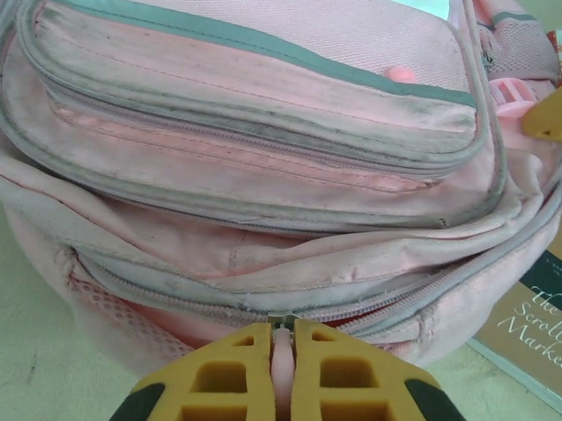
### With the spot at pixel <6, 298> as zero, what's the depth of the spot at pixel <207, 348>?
approximately -4.0 inches

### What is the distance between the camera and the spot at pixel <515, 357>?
approximately 10.1 inches

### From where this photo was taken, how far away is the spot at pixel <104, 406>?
approximately 7.1 inches

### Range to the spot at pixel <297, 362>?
approximately 2.8 inches

